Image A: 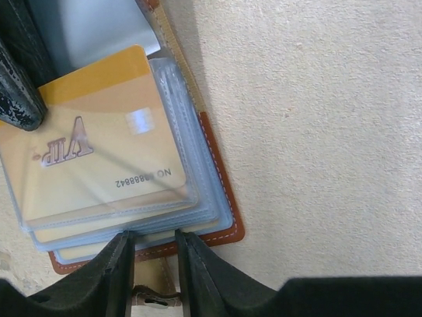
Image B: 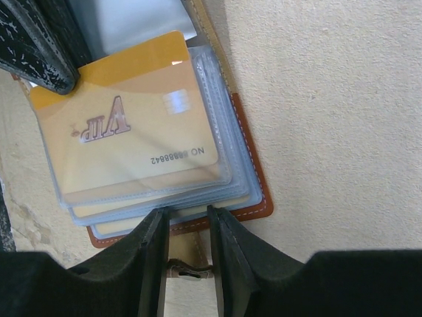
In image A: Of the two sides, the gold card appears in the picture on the left.
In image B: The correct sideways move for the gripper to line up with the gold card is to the left.
